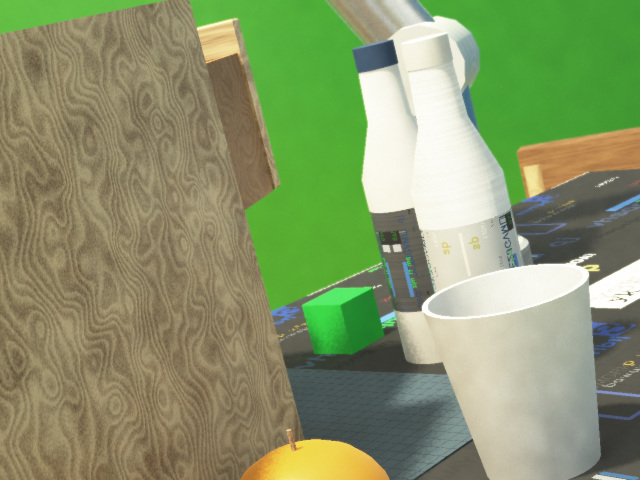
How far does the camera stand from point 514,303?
2.415 ft

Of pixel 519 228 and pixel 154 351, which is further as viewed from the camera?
pixel 519 228

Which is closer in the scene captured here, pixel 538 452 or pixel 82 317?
pixel 82 317

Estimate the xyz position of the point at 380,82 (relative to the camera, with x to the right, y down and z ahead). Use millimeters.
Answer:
(43, -111, 912)

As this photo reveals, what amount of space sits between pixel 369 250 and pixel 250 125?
3372 mm

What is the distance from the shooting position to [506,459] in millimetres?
685

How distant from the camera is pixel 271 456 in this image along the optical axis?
0.604 metres

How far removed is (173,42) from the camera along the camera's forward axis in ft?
2.302

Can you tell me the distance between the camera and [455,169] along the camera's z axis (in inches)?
31.53

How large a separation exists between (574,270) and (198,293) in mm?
204

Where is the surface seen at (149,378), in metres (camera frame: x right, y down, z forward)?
(-0.080, 0.065, 0.610)

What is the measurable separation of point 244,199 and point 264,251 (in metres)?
3.302

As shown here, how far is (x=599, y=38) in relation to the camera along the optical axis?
436.3cm

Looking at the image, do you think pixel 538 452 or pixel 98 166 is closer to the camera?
pixel 98 166

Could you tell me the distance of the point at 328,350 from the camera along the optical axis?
102.8 centimetres

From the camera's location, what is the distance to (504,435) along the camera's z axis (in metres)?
0.679

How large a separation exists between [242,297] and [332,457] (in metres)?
0.163
